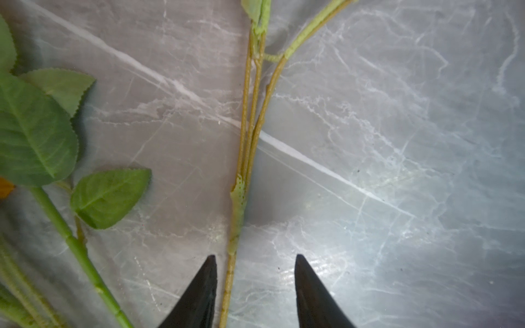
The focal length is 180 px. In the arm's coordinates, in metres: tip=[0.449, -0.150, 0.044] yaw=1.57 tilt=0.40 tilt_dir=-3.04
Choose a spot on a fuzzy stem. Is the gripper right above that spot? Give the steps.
Fuzzy stem: at (77, 248)
Going straight down, the gripper lands at: (259, 238)
Error right in the image ≈ -0.114 m
Error up in the image ≈ -0.001 m
Image right, in the arm's axes = (cos(yaw), sin(yaw)) = (cos(1.57), sin(1.57)) = (0.001, 1.000)
Image up, in the arm's axes = (-sin(yaw), cos(yaw)) = (-1.000, 0.001)
Move = error right × image right + error up × image up = -0.114 × (0.001, 1.000) + (-0.001) × (-1.000, 0.001) = (0.001, -0.114) m
Target = tip + move = (0.449, -0.150) + (0.001, -0.114) = (0.450, -0.264) m
Distance to move = √(0.001² + (-0.114)²) = 0.114 m
Lined up (within 0.02 m)? 0.114 ≥ 0.02, so no
